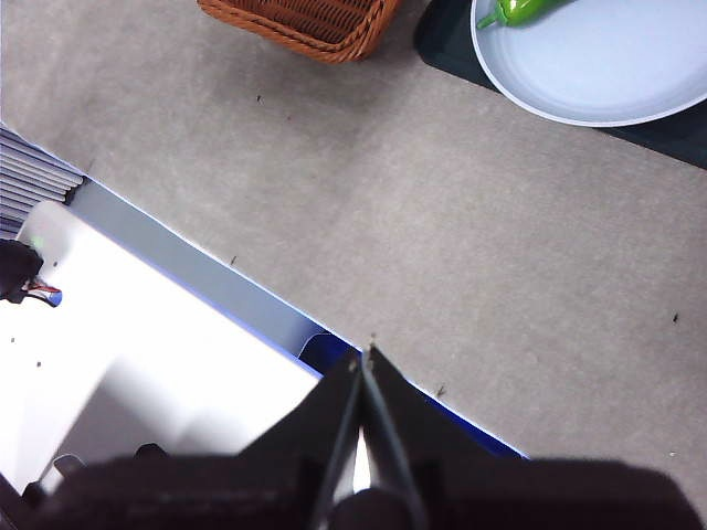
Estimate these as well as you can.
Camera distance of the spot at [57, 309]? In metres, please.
About 0.515 metres.
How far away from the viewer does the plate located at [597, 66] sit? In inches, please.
It's roughly 14.4 inches from the lens.
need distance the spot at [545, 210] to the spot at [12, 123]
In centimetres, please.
That's roughly 63.2 centimetres.
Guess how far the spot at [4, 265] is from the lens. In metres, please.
Its depth is about 0.513 metres.
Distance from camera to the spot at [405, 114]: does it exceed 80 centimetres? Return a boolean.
false
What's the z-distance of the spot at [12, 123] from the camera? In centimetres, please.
About 61.5 centimetres from the camera.
